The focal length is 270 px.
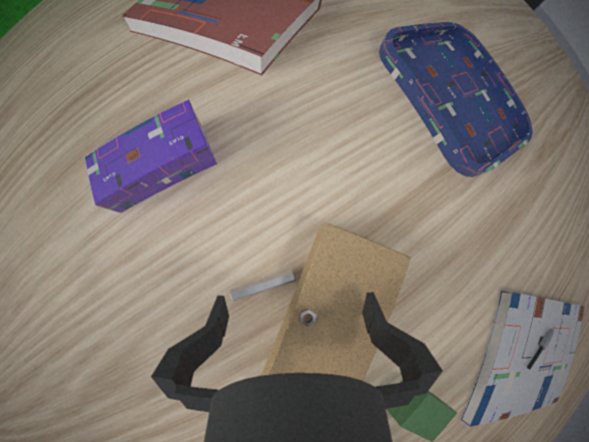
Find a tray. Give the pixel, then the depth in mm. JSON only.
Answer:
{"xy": [458, 94], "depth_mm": 229}

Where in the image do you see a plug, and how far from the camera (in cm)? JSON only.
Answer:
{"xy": [541, 347], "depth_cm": 18.5}

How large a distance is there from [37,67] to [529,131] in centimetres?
61.2

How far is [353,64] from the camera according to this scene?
223mm

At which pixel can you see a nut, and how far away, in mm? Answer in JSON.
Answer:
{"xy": [308, 322], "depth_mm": 161}

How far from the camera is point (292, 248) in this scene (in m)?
0.197

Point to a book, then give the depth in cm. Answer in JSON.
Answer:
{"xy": [226, 19], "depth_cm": 18.8}

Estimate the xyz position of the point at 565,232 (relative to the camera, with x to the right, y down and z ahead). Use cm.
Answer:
(36.8, 1.2, 23.3)

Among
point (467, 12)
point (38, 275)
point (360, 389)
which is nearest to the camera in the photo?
point (360, 389)

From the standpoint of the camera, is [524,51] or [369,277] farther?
[524,51]

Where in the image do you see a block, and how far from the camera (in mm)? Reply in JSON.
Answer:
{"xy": [424, 416], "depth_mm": 151}

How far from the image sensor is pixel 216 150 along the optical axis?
20.0cm

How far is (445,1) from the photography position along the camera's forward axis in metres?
0.261

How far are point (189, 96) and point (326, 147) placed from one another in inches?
4.93

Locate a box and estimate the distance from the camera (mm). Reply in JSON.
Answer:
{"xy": [337, 305], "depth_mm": 167}

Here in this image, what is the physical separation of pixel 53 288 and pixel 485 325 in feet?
1.350

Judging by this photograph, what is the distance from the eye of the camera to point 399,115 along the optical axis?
0.220 metres

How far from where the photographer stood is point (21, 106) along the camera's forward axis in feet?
0.606

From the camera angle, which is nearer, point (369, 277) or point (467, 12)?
point (369, 277)

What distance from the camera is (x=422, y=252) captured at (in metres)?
0.206

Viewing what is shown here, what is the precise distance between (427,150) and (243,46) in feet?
0.596

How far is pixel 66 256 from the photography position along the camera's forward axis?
0.578 ft

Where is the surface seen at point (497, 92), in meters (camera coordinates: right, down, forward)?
(0.250, -0.159, 0.240)
